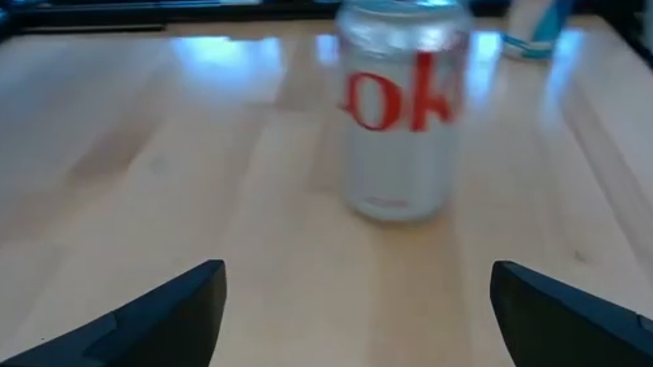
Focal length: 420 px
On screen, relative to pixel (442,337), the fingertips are higher.
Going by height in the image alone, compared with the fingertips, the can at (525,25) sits higher.
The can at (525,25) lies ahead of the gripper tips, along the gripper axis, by 30.8 cm.
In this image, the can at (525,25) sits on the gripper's right.
